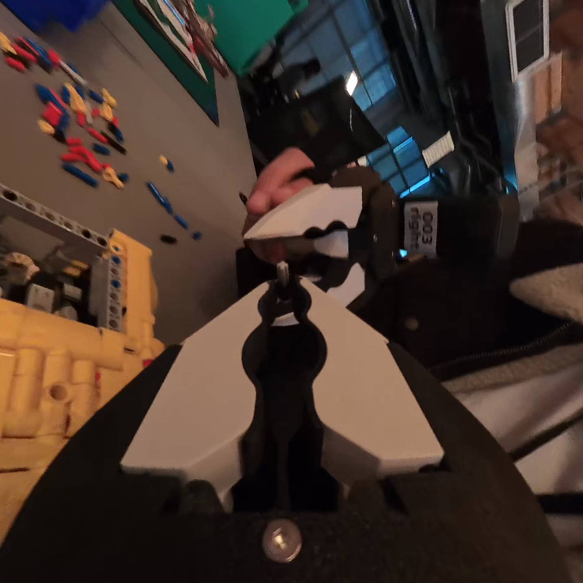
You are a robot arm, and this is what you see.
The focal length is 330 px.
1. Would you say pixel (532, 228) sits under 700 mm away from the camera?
Yep.
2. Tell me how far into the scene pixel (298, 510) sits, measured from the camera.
Roughly 22.8 cm.
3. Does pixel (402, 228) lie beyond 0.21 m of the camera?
Yep.
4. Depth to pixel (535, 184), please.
Roughly 435.2 cm.
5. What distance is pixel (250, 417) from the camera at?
Roughly 7.1 cm.
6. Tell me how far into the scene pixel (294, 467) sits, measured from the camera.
Roughly 24.8 cm.
